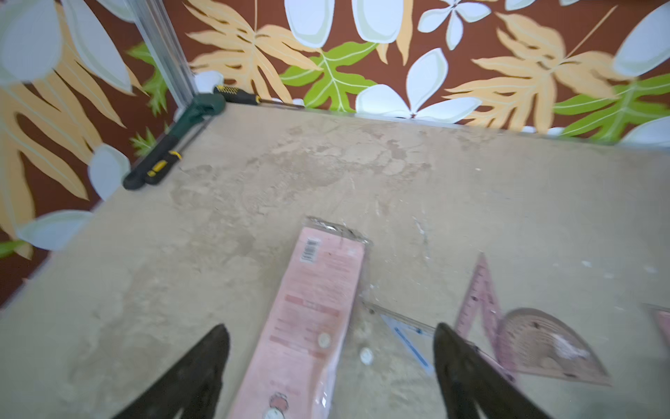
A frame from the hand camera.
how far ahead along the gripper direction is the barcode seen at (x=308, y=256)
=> To be level with the barcode seen at (x=308, y=256), the gripper must still advance 0.157m.
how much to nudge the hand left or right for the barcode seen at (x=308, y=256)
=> Laterally, the barcode seen at (x=308, y=256) lies away from the gripper tips by 0.028m left.
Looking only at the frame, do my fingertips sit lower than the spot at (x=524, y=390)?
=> No.
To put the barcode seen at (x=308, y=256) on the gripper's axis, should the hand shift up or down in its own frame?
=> In the gripper's frame, pointing straight at the barcode seen at (x=308, y=256) requires the gripper to move down.
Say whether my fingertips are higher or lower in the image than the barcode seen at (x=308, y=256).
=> The fingertips are lower in the image.
